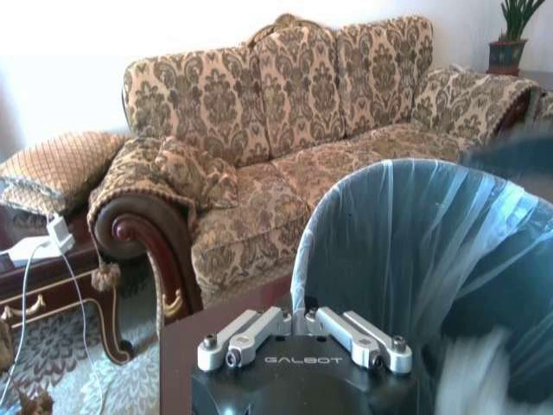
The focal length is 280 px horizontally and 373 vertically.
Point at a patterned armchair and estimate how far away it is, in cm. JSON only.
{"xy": [302, 105], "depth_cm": 181.1}
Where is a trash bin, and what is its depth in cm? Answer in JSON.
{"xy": [435, 248], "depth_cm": 25.5}
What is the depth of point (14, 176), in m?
1.295
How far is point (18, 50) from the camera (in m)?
1.526
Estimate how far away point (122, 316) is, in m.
1.552
